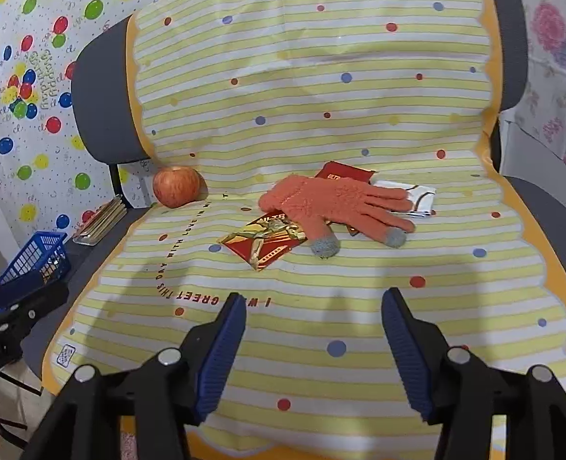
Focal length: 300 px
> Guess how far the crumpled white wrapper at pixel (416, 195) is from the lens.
I'd estimate 34.1 cm.
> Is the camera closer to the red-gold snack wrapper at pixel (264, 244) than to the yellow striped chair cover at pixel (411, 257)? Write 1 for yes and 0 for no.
0
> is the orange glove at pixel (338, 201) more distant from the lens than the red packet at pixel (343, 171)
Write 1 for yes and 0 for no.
0
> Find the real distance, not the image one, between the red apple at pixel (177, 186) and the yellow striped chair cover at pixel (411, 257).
roughly 36.7 cm
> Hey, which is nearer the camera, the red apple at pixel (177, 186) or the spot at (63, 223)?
The red apple at pixel (177, 186), by the look of it.
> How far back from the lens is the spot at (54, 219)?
Roughly 70.9 cm from the viewpoint.
